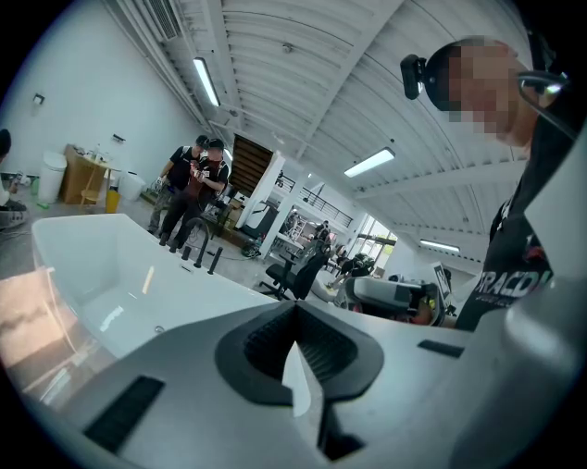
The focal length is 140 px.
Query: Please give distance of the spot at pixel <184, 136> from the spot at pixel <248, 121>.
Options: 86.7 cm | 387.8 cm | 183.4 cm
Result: 183.4 cm
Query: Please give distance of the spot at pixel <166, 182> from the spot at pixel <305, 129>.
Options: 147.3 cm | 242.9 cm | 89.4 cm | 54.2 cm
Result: 242.9 cm
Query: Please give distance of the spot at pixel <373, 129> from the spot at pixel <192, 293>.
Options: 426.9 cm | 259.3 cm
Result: 259.3 cm
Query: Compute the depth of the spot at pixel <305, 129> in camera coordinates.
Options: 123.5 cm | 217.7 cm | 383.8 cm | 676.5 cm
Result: 217.7 cm
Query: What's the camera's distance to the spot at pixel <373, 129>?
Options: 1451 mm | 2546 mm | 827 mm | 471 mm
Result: 1451 mm
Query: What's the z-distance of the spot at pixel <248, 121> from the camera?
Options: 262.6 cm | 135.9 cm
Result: 262.6 cm
